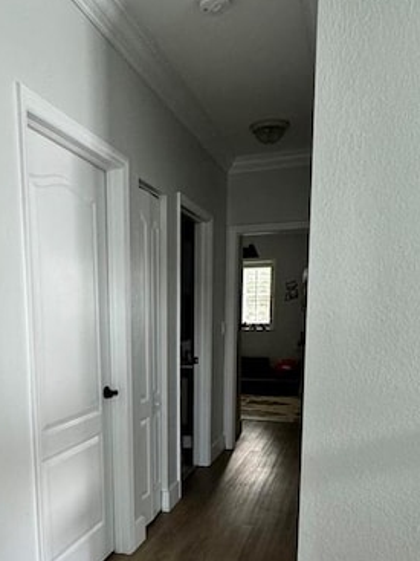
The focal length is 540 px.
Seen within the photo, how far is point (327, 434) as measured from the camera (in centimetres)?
209

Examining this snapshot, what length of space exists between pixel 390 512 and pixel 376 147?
1348 millimetres

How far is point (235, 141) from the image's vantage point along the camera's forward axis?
4611mm

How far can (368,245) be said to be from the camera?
6.93ft

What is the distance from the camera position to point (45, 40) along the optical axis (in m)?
2.10

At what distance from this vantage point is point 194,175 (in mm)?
4102

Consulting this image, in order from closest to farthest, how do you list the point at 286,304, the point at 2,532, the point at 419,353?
the point at 2,532 → the point at 419,353 → the point at 286,304

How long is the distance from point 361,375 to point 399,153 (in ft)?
2.59

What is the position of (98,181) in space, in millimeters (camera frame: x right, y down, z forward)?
(-534, -435, 2629)

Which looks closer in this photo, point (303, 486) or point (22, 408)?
point (22, 408)

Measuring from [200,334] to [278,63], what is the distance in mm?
1923

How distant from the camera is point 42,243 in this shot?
2.07 meters

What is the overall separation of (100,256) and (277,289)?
7092 mm

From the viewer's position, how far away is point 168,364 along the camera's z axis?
11.4 feet

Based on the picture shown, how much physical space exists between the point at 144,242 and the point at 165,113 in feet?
2.81

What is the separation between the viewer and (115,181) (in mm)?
2689

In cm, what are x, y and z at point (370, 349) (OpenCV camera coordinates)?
(59, 28, 208)

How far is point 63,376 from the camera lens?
2187mm

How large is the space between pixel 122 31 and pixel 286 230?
2527 mm

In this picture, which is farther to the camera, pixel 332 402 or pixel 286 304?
pixel 286 304

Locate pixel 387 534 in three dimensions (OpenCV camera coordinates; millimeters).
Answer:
(688, 990, 2006)

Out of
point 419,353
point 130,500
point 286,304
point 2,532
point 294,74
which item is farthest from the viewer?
point 286,304

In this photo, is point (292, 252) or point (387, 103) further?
point (292, 252)
